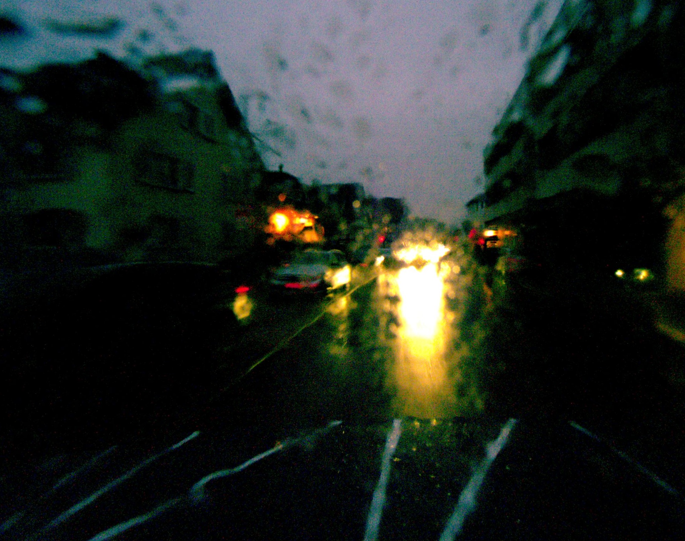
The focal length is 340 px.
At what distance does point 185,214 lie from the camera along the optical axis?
51.0ft

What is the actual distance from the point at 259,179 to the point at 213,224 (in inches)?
343

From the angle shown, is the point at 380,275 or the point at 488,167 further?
the point at 488,167

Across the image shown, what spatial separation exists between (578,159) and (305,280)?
1018 centimetres

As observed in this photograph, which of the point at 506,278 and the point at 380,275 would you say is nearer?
the point at 506,278

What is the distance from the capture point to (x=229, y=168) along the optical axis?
18.3m

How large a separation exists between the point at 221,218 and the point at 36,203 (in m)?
6.29

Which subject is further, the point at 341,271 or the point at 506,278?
the point at 506,278

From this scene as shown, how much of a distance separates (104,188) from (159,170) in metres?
2.92

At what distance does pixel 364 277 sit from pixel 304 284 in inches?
339

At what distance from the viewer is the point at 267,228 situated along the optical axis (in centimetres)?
2282

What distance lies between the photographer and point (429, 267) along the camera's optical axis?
82.8 ft

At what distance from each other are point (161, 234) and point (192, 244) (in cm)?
125

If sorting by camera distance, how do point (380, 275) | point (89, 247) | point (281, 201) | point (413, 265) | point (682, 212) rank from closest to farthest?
point (682, 212) → point (89, 247) → point (380, 275) → point (281, 201) → point (413, 265)

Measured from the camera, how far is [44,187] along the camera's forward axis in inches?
513

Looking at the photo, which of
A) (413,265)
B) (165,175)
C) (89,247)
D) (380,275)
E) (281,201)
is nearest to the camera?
(89,247)

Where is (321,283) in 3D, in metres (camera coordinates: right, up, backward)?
(-0.54, -0.35, -10.20)

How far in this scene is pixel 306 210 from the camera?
24452 mm

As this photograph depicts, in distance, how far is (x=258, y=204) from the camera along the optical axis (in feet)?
74.5

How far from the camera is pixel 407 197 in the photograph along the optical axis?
70.0 metres

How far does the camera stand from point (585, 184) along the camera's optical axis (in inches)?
396

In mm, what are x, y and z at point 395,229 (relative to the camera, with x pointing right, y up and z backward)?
(10793, 8032, -66163)

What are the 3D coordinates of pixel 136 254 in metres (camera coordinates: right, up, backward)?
(-7.13, 0.61, -13.45)
